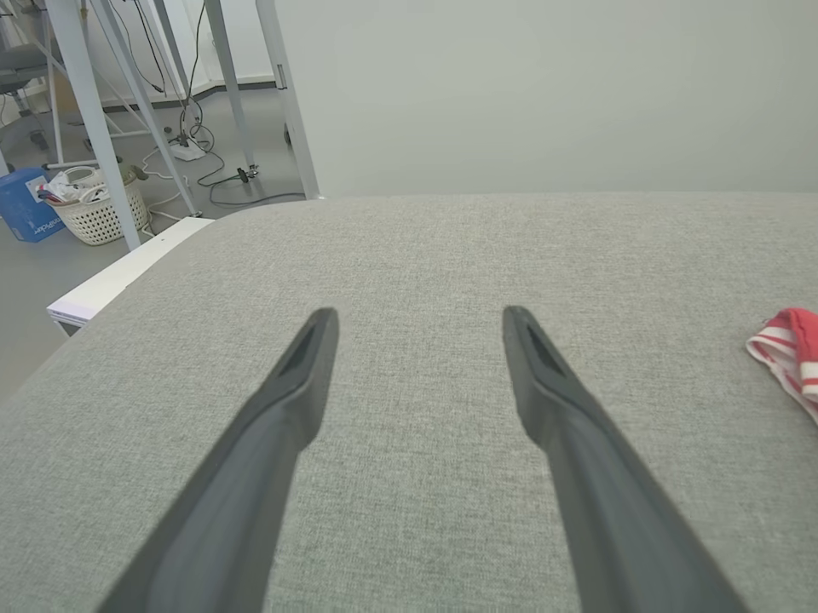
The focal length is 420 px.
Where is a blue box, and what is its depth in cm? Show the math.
Pixel: (31, 218)
Edges: (11, 174), (43, 238)
Apparent size = √((43 − 11)² + (238 − 174)²) = 72 px
Actual size ≈ 22.5 cm
Distance = focal length × actual size / apparent size = 420 × 22.5 / 72 = 131.2 cm
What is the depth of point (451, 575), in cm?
15.8
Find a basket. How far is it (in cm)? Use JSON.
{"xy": [91, 220], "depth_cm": 123.5}
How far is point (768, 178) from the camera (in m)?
0.55
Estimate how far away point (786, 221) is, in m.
0.32
